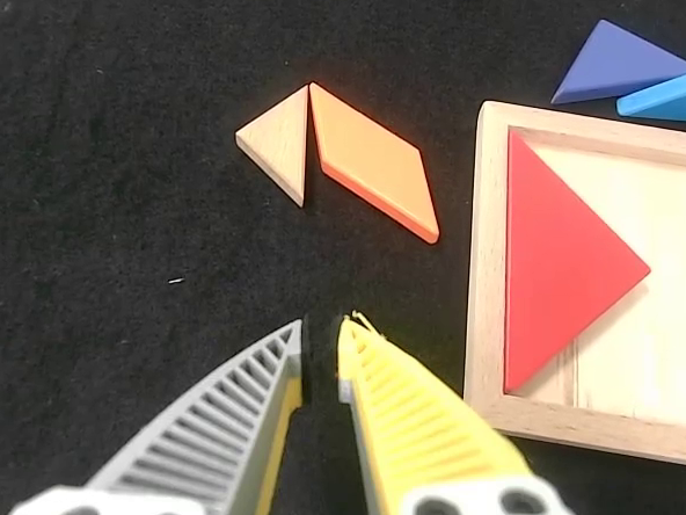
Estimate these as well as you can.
The range from the camera to the red triangle at (562, 267) is 177 millimetres.
The 3D distance between the spot at (233, 121) and the orange parallelogram at (371, 159) comes to 55 millimetres.
The z-distance from the camera to the spot at (166, 31) is 210 millimetres.
